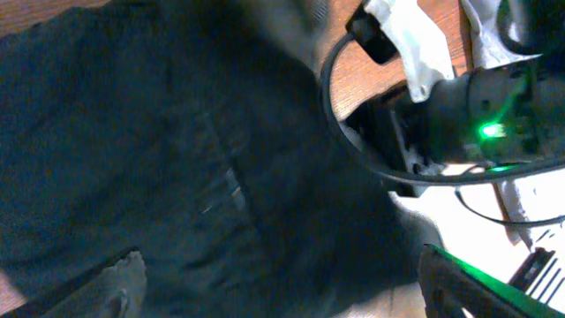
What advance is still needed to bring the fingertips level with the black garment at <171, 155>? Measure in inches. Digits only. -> 5.5
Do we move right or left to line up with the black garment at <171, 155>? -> left
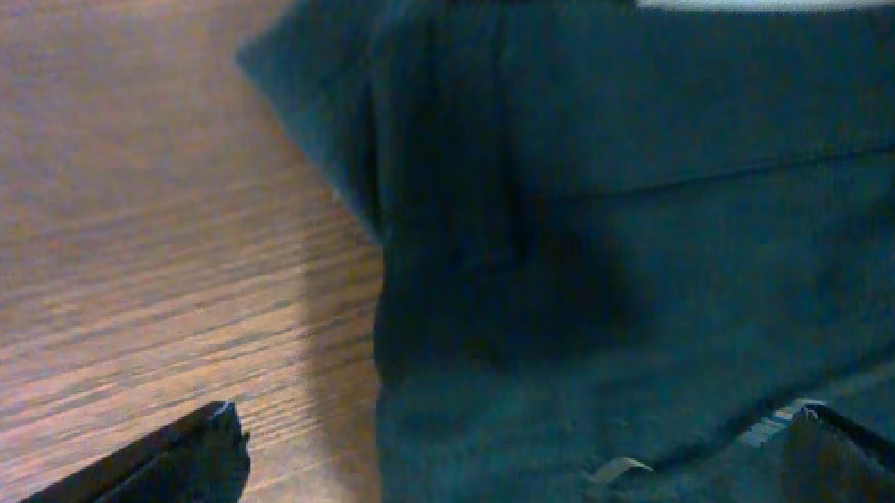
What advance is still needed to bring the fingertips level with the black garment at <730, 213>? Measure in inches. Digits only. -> 3.4
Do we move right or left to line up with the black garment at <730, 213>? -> right
